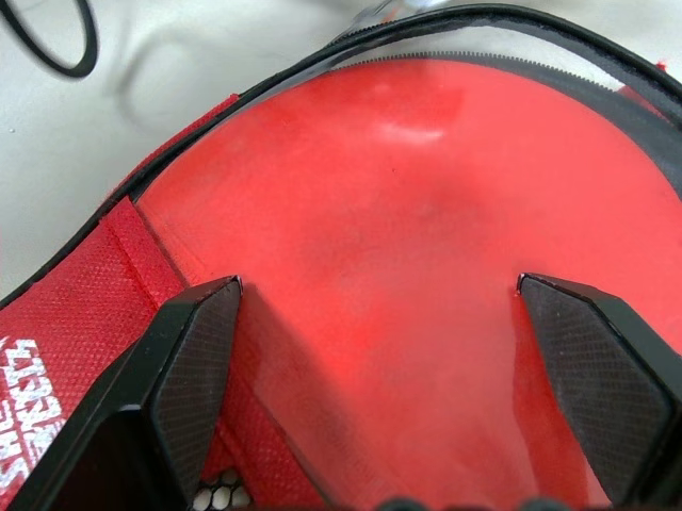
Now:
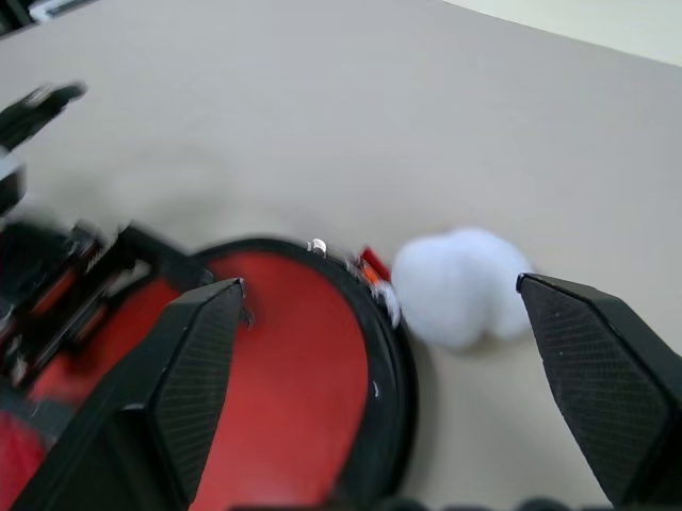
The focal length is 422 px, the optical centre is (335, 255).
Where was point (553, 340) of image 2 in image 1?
on the gripper
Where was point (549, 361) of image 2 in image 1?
on the gripper
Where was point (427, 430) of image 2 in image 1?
out of view
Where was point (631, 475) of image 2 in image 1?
on the gripper
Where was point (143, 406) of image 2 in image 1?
on the gripper
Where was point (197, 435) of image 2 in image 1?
on the gripper
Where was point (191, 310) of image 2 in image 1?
on the gripper
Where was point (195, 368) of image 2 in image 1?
on the gripper
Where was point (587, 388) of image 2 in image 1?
on the gripper
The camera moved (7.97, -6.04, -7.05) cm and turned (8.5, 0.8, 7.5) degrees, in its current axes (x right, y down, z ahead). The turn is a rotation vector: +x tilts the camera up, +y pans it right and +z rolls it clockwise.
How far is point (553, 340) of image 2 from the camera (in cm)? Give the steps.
Same point in image 1: it moves with the camera, so can't triangulate
Depth by eye ≈ 8.9 cm
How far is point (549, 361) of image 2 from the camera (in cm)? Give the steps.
Same point in image 1: it moves with the camera, so can't triangulate
Depth by eye ≈ 9.0 cm
